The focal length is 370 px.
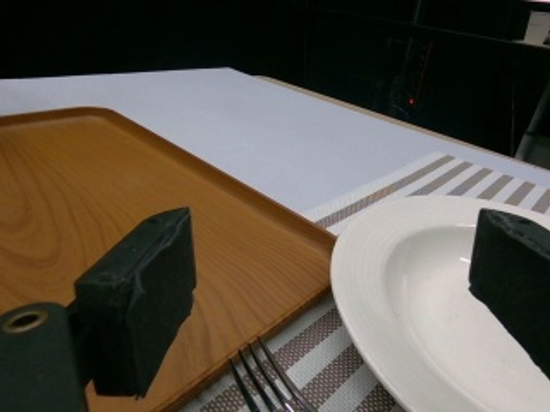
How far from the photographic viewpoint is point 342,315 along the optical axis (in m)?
0.16

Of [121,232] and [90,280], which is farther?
[121,232]

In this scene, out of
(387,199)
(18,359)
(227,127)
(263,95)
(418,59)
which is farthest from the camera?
(418,59)

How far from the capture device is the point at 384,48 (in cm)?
155.5

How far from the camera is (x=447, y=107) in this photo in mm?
1765

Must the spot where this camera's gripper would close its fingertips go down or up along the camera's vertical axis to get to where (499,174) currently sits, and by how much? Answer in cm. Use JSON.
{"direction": "up", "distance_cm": 4.2}

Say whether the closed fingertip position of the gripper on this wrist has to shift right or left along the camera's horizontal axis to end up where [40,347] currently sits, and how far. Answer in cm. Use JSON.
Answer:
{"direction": "left", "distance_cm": 5.0}

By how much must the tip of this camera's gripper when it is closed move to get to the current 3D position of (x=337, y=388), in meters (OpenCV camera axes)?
(0.012, 0.077, 0.057)

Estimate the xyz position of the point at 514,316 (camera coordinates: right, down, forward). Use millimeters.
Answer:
(51, 24, 76)

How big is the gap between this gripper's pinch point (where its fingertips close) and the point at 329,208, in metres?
0.20

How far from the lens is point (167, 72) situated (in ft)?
2.24

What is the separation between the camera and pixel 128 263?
0.228 ft

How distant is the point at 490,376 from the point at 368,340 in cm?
7.1

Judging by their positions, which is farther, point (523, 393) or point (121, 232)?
point (121, 232)

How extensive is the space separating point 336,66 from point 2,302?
1.52m

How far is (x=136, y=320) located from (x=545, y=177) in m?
0.47

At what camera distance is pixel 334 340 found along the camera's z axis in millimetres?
192

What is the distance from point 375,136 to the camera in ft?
1.57

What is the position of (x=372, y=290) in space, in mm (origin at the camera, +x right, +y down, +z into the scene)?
(48, 42, 182)

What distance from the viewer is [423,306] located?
0.672 ft

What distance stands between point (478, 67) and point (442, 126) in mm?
307

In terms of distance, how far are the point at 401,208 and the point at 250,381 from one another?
14.8 centimetres

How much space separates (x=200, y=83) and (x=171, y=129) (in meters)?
0.23

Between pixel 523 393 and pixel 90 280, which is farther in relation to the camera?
pixel 523 393

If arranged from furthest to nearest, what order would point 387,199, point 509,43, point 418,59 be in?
point 418,59 → point 509,43 → point 387,199

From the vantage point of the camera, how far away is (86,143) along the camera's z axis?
1.236 feet

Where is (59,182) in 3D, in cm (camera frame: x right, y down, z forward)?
(-16.9, -1.8, 30.5)
